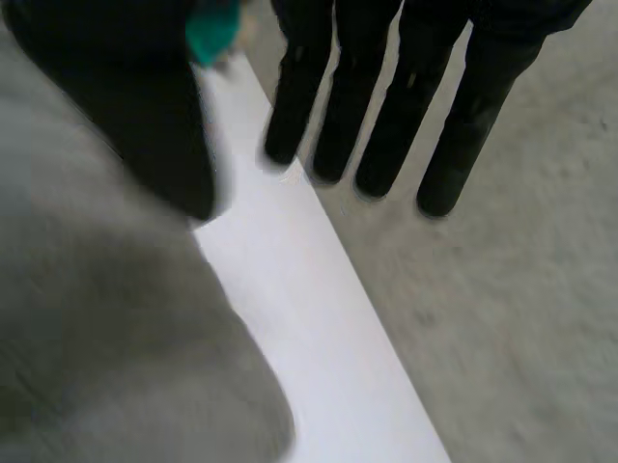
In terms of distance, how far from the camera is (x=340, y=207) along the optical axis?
708 mm

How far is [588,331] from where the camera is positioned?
522mm

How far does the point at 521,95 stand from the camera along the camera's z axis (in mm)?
581

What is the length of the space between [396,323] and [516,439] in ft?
0.766

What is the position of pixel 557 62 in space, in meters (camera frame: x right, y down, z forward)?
(0.376, -0.248, 0.562)

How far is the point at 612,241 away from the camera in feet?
1.696

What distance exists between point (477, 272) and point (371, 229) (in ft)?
0.613

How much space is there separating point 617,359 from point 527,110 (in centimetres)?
37.2

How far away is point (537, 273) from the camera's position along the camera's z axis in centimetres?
55.6

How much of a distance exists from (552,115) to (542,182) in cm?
10.2

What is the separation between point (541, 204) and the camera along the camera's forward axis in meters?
0.559

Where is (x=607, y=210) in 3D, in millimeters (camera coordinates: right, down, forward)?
(419, -24, 522)

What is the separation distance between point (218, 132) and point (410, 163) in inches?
13.04

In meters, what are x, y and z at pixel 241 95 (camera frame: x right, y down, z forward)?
(-0.111, -0.231, 0.661)

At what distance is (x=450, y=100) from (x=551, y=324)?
14.94 inches

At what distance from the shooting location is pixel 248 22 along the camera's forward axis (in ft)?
1.920

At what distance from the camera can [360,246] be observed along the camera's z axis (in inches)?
26.94

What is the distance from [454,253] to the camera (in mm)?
611
